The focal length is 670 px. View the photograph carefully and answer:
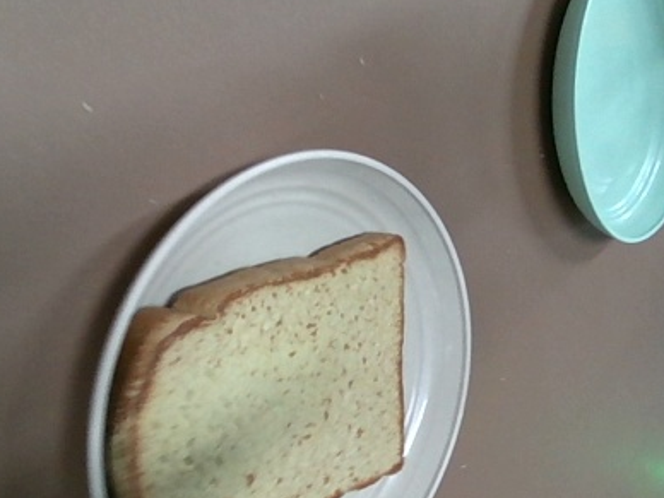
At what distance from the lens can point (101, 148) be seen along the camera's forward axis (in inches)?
8.74

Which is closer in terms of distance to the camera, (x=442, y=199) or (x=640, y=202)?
(x=442, y=199)

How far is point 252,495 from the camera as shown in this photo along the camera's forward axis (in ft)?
0.813

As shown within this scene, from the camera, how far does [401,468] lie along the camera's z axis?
0.319m

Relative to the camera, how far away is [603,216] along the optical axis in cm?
42.6

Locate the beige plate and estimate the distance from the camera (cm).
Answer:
(438, 288), 33.3 cm

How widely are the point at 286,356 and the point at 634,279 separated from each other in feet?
1.253

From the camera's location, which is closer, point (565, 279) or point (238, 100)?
point (238, 100)

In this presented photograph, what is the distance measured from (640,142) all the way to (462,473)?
0.274 metres

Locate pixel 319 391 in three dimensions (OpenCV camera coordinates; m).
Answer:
(-0.005, 0.058, 0.267)

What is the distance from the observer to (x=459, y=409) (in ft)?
1.117

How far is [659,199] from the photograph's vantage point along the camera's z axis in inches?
19.64

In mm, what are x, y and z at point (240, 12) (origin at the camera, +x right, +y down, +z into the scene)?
(-35, -90, 257)

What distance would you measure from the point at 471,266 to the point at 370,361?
0.385ft

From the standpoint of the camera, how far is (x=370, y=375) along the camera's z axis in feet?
0.950

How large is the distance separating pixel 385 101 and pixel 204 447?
18.0cm

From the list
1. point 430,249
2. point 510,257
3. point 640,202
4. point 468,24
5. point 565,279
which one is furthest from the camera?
point 640,202

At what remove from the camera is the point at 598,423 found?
1.701ft
